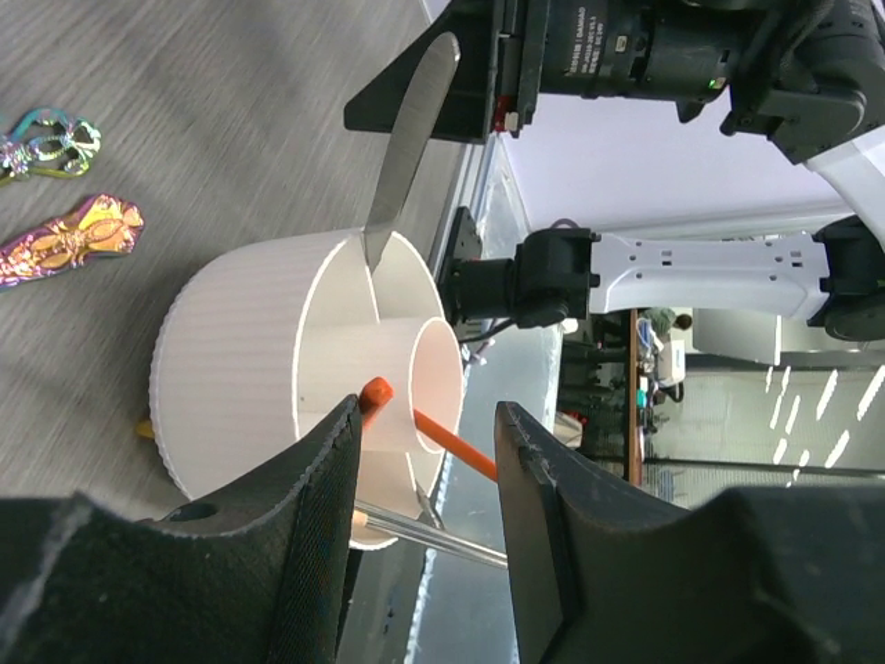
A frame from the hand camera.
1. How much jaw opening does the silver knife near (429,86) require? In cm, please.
1.2 cm
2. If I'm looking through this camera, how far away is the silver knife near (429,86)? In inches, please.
6.2 in
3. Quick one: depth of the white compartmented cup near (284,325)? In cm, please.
19.9 cm
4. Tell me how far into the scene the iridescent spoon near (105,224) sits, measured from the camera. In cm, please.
22.3 cm
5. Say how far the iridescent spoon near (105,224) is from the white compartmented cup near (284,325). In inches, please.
3.7 in
